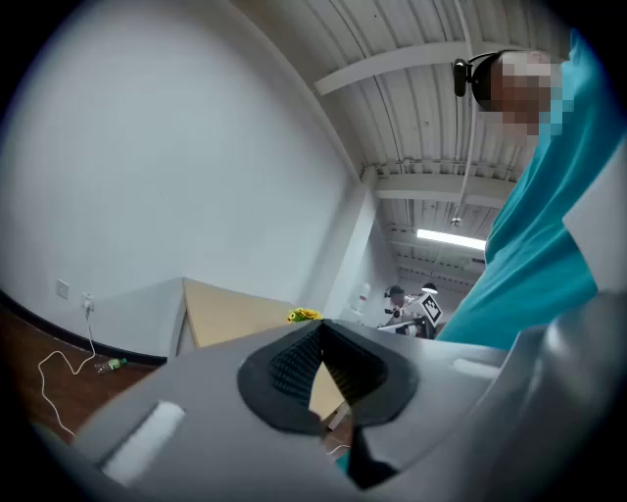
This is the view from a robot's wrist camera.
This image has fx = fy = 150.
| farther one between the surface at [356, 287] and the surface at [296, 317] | The surface at [356, 287]. |
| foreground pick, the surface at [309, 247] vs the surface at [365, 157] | The surface at [309, 247]. |
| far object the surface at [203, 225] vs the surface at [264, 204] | The surface at [264, 204]. |
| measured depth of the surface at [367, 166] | 206 centimeters. |
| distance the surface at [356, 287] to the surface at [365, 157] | 202 centimeters. |
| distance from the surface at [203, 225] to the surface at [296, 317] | 80 centimeters. |
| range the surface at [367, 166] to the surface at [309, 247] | 162 centimeters. |
